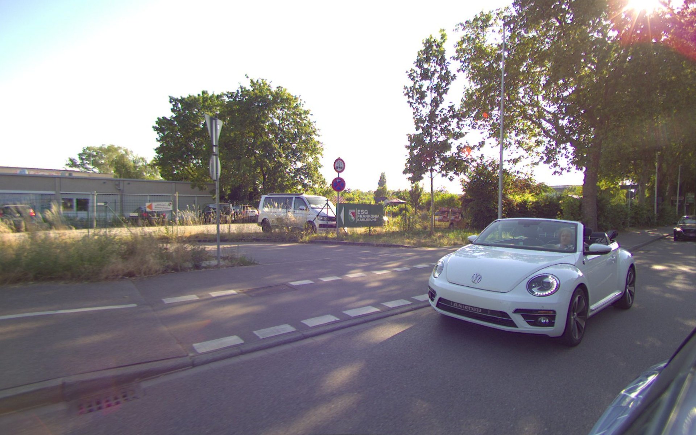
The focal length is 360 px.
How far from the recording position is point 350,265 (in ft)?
27.8

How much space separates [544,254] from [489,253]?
2.08 ft

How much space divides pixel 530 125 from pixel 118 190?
1425 inches

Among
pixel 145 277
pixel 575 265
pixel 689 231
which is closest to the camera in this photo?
pixel 575 265

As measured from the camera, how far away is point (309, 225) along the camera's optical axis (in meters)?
15.0

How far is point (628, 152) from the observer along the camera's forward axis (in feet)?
94.7

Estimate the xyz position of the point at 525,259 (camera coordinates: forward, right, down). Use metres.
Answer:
(4.33, 2.20, 0.53)

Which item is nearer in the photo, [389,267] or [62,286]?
[62,286]

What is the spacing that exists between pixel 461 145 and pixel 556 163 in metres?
7.58

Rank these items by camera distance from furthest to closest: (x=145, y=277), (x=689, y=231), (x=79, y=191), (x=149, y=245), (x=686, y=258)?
(x=79, y=191)
(x=689, y=231)
(x=686, y=258)
(x=149, y=245)
(x=145, y=277)

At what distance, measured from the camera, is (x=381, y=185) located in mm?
75847

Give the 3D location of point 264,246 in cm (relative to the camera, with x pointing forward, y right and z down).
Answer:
(1216, -265, 109)

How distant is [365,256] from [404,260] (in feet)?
3.43

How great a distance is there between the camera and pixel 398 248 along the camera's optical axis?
11673 mm

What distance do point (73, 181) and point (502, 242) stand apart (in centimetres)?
3781

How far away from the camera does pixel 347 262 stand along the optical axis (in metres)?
8.81

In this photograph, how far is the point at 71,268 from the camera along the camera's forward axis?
615cm

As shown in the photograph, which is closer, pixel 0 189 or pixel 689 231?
pixel 689 231

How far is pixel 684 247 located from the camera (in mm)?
15691

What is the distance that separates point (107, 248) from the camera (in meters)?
7.47

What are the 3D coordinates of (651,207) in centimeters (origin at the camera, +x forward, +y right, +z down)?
(3440, 2947, -56)

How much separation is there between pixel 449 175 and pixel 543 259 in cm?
1167

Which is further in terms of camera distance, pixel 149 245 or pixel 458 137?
pixel 458 137
